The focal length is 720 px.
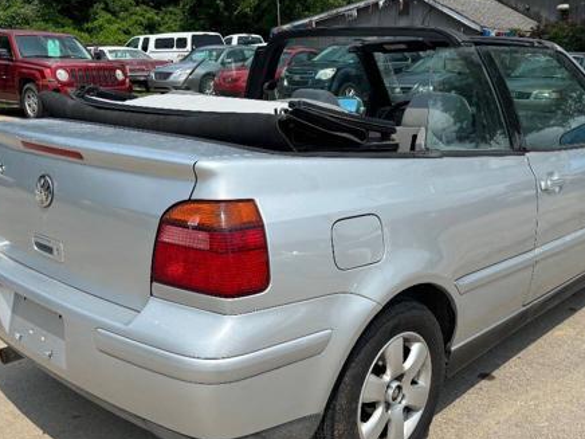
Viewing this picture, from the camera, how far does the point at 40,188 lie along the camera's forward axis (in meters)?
2.69

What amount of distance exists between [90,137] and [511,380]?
7.75ft

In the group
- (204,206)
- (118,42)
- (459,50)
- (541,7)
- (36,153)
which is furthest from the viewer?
(118,42)

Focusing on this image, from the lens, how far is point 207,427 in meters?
2.22

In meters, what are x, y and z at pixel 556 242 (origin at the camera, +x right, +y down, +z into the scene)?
(1.33, 0.11, 3.58)

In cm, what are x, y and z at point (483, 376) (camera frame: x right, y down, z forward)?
(99, 81, 366)

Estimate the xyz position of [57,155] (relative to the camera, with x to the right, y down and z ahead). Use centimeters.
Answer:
(-84, -23, 264)

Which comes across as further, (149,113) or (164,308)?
(149,113)

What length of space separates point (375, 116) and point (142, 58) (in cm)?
2425

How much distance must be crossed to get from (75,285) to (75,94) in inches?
60.3

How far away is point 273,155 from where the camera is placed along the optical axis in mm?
2353

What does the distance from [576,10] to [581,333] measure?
27.2m

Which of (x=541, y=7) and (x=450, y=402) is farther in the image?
(x=541, y=7)

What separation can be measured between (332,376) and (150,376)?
0.59 meters

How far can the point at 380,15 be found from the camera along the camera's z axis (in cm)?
3240

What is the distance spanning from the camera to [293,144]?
251cm

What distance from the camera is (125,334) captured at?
230 centimetres

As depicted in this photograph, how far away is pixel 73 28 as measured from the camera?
4139 cm

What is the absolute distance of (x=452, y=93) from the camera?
3282mm

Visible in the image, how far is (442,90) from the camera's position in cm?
330

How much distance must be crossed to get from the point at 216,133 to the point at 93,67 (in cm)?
1379

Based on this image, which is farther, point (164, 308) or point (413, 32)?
point (413, 32)

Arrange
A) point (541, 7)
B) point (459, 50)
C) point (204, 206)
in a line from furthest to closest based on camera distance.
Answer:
point (541, 7) > point (459, 50) > point (204, 206)
